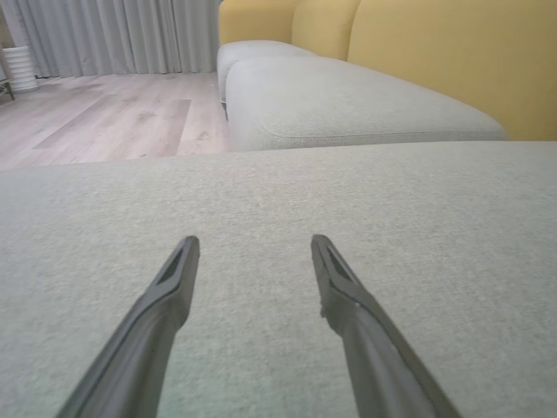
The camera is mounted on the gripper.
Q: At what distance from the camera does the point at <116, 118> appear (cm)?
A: Its depth is about 168.6 cm.
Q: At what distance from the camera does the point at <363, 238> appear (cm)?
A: I'd say 20.2 cm.
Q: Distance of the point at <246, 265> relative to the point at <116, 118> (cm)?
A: Straight line: 189.8 cm.
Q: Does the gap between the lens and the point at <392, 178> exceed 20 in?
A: no
